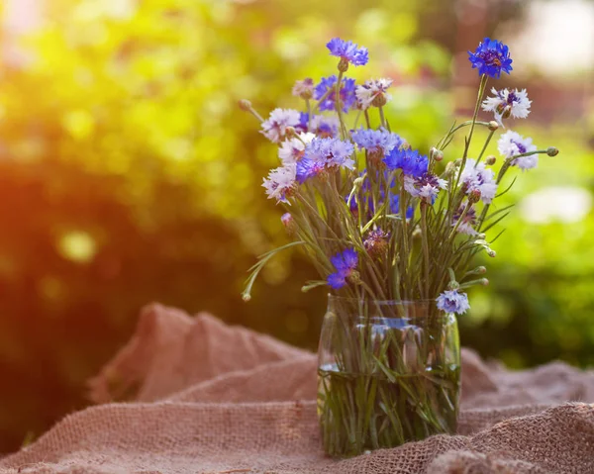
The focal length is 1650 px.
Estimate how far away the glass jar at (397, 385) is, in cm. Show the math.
Edge pixels: (342, 296), (342, 457)
Real size ≈ 12.8 cm
Size in pixels = 457 − 296 = 161 px
Depth = focal length × real size / size in pixels = 1650 × 12.8 / 161 = 131.2 cm
